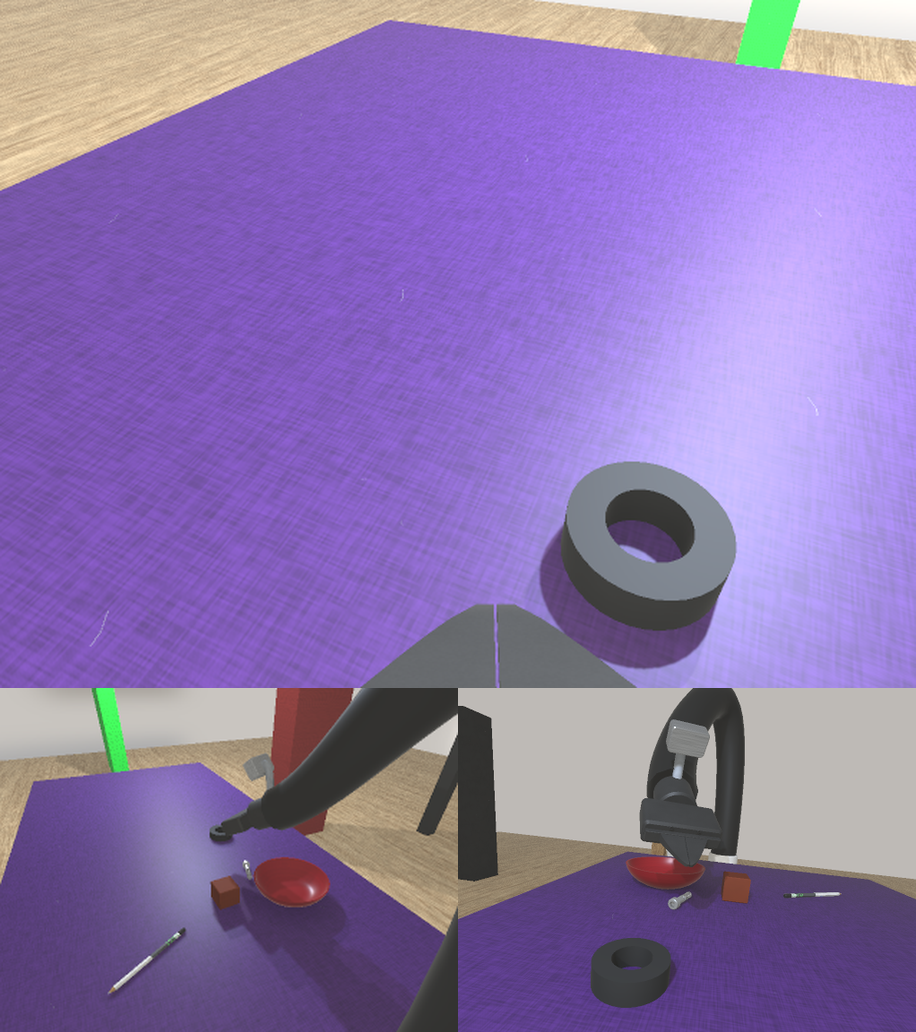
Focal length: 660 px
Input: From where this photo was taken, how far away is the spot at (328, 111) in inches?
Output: 24.8 in.
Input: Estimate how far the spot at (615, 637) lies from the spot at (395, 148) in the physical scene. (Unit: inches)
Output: 17.4 in.
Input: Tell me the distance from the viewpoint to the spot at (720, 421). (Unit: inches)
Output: 12.2 in.
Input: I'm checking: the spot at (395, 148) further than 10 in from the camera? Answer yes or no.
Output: Yes.
